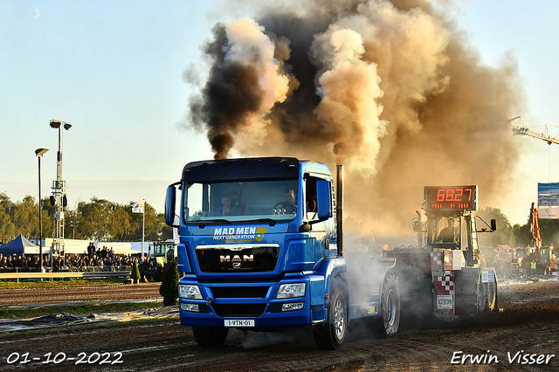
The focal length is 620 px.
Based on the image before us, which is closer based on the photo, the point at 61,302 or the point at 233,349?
the point at 233,349

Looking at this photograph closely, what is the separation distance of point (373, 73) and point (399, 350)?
2274cm

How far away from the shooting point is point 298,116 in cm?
2872

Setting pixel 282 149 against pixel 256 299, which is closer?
pixel 256 299

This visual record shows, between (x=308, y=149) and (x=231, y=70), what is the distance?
5.16 metres

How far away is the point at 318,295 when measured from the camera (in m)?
9.62

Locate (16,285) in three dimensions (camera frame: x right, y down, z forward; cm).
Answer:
(-1336, 507, 3166)

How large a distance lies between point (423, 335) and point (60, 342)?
6.86 m

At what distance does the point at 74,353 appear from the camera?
10039 mm

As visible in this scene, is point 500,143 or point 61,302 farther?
point 500,143

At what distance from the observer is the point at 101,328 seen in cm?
1363

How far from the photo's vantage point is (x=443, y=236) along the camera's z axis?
20359 mm

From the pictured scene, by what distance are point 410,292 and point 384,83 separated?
934 inches

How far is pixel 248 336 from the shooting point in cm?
1239

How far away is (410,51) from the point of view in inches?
1486

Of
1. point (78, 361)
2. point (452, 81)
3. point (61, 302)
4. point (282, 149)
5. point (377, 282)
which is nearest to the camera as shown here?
point (78, 361)

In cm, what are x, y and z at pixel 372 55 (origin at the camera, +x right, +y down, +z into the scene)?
(509, -714, 3412)

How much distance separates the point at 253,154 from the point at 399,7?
1946cm

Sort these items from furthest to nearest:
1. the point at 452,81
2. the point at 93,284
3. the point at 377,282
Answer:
the point at 452,81 > the point at 93,284 > the point at 377,282

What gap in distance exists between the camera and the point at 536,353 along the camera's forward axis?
33.4 feet

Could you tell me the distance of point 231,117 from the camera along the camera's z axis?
24.8 meters

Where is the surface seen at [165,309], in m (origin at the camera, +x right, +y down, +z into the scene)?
(-3.24, 3.52, 17.75)

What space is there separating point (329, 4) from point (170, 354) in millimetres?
29811
